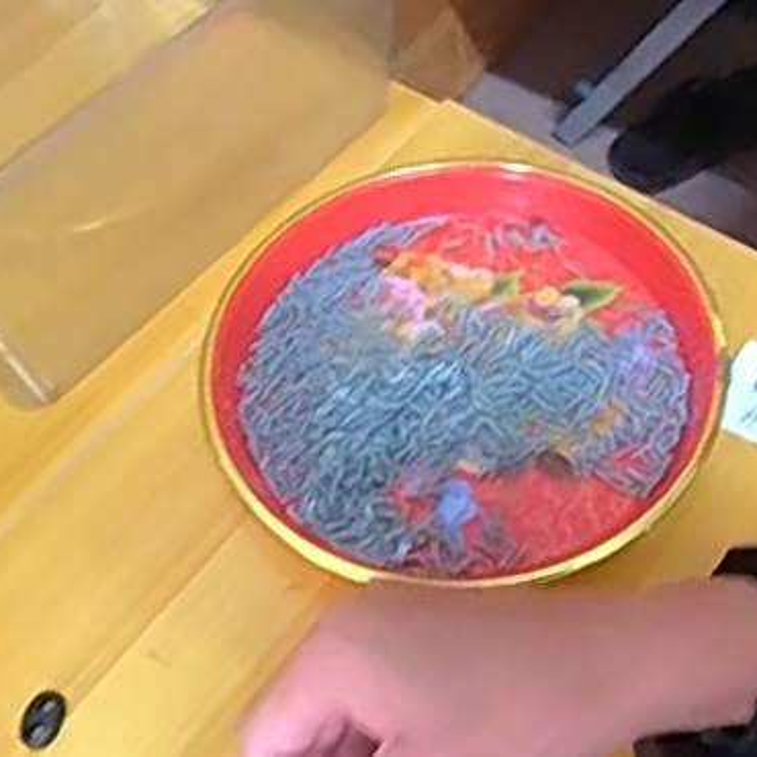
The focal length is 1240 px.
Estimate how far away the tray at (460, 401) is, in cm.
56.3
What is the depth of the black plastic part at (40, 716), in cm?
48.7
